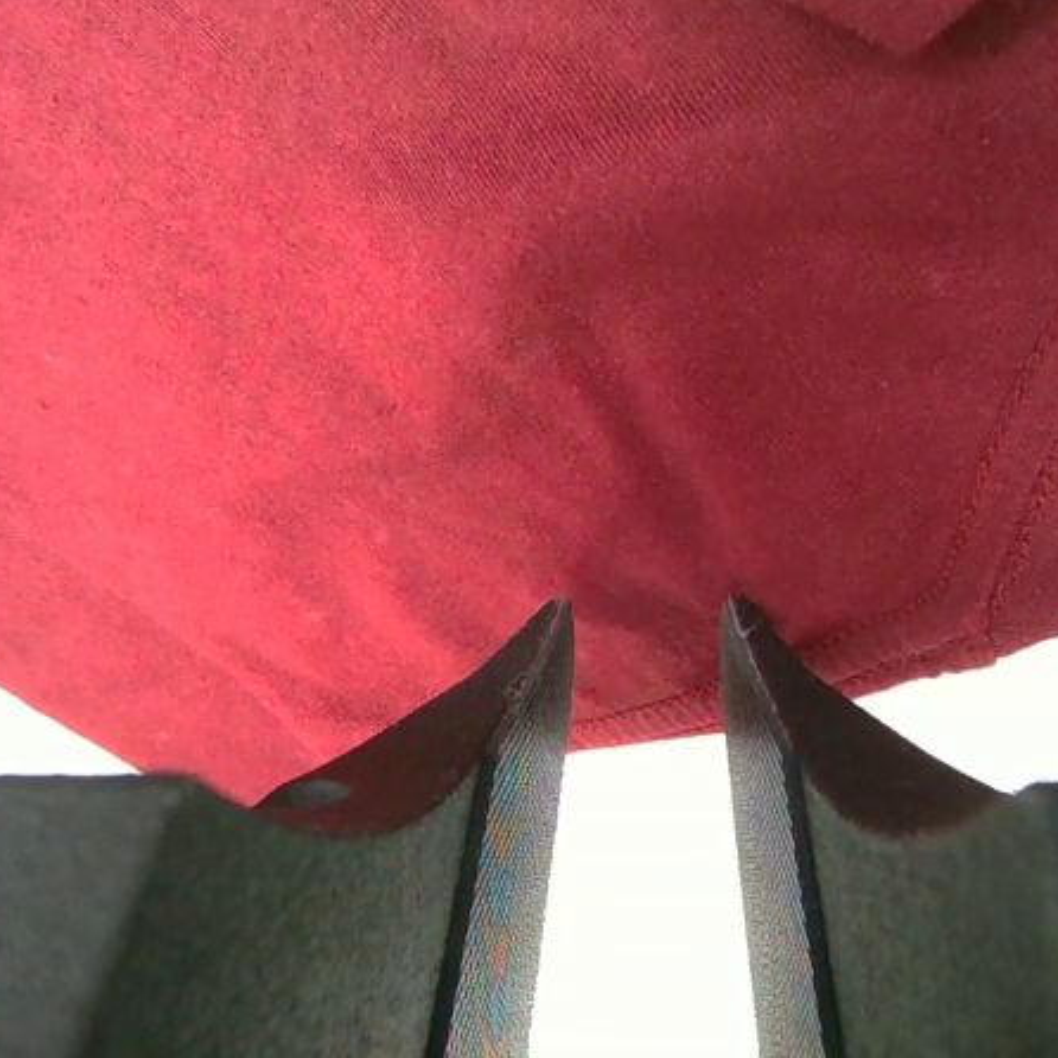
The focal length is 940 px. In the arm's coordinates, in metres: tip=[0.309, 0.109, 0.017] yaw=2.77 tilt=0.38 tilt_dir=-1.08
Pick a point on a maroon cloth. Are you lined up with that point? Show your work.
Maroon cloth: at (380, 285)
Where the gripper would land: (651, 604)
Gap right in the picture ≈ -0.039 m
Gap up in the picture ≈ 0.050 m
Picture right, in the arm's axes = (cos(yaw), sin(yaw)) = (cos(2.77), sin(2.77)) = (-0.932, 0.363)
Picture up, in the arm's axes = (-sin(yaw), cos(yaw)) = (-0.363, -0.932)
Move = gap right · picture right + gap up · picture up = -0.039 · (-0.932, 0.363) + 0.050 · (-0.363, -0.932) = (0.018, -0.061) m
New position = tip + move = (0.309, 0.109) + (0.018, -0.061) = (0.327, 0.048) m
Length of the move = √(0.018² + (-0.061)²) = 0.064 m
Lined up (within 0.02 m)? 0.064 ≥ 0.02, so no
